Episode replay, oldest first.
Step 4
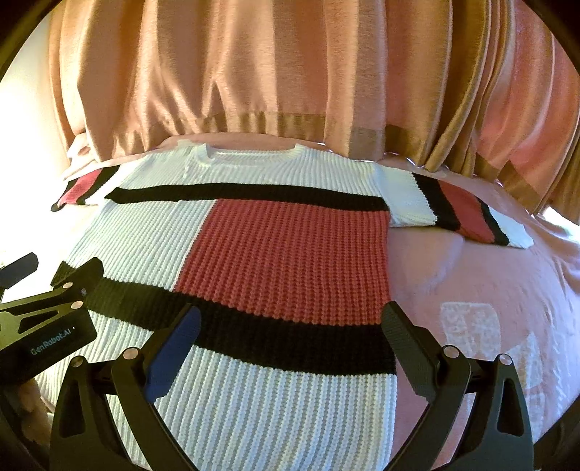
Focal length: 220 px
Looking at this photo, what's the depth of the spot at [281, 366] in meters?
About 0.150 meters.
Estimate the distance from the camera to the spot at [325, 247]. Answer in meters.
The spot at [325, 247] sits about 0.237 meters away.
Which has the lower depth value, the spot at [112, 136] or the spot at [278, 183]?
The spot at [278, 183].
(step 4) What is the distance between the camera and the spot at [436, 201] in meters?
It's 0.292 meters away.
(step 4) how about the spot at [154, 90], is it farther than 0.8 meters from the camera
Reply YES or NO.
NO
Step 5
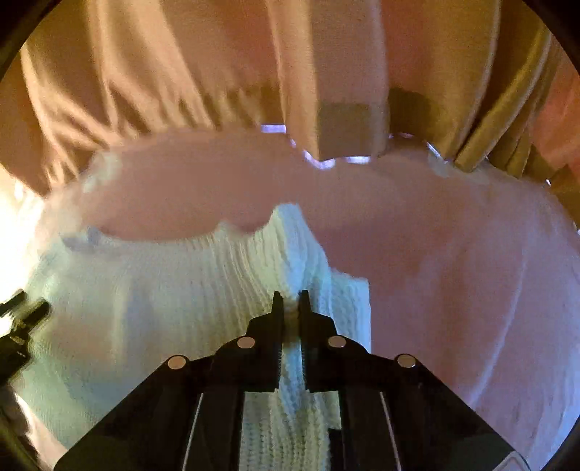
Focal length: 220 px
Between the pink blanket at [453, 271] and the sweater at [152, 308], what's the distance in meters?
roughly 0.274 meters
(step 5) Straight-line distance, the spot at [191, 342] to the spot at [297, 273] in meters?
About 0.095 meters apart.
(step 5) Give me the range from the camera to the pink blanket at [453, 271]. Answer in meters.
I'd say 0.170 meters.
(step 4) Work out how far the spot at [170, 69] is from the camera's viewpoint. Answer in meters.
0.309 meters.
